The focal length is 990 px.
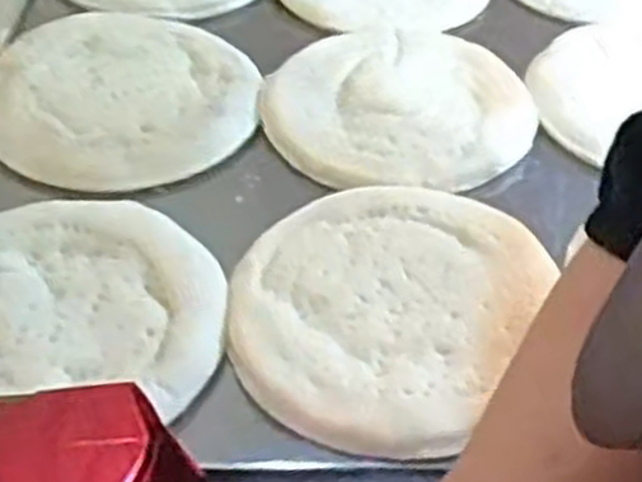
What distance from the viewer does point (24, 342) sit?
22.32 inches

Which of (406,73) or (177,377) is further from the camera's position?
(406,73)

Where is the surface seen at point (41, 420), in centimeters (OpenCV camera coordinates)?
(-11.4, 7.3, 42.4)

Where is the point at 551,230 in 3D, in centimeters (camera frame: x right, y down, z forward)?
(15.6, -0.7, 66.1)

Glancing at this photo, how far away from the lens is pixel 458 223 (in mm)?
632

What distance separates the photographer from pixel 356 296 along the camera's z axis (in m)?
0.59

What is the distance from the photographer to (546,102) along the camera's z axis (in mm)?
754

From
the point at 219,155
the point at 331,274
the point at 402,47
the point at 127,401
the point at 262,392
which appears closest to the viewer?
the point at 127,401

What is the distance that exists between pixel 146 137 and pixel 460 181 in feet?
0.73

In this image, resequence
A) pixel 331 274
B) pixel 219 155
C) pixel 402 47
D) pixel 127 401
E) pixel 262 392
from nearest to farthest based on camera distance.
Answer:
1. pixel 127 401
2. pixel 262 392
3. pixel 331 274
4. pixel 219 155
5. pixel 402 47

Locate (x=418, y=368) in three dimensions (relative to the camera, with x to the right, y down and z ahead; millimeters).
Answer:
(55, 71, 552)

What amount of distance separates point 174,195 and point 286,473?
9.15 inches

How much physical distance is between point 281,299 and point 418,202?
0.394 feet

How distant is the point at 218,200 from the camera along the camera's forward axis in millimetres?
688

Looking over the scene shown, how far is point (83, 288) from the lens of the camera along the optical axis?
608 millimetres

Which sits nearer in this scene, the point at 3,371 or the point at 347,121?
the point at 3,371

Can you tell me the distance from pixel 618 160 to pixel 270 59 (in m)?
0.53

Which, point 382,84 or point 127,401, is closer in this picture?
point 127,401

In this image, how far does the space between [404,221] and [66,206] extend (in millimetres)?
223

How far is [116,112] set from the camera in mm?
717

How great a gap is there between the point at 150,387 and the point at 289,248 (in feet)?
0.42

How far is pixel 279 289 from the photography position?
0.60 m

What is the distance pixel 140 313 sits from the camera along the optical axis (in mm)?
587
